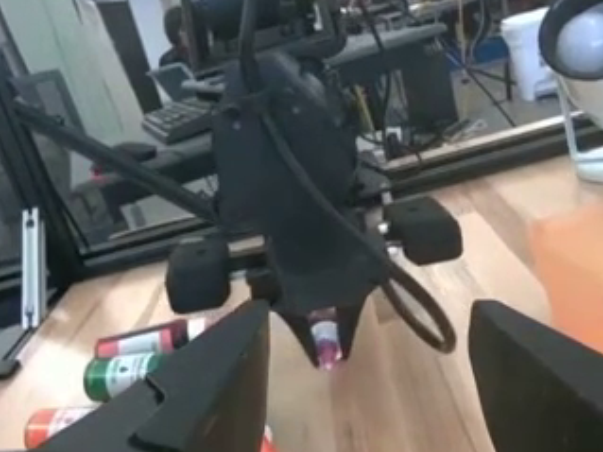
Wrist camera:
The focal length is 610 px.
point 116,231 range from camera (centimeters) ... 88
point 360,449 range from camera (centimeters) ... 36
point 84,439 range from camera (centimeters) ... 6
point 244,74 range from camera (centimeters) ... 27
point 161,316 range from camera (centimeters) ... 62
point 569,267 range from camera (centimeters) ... 40
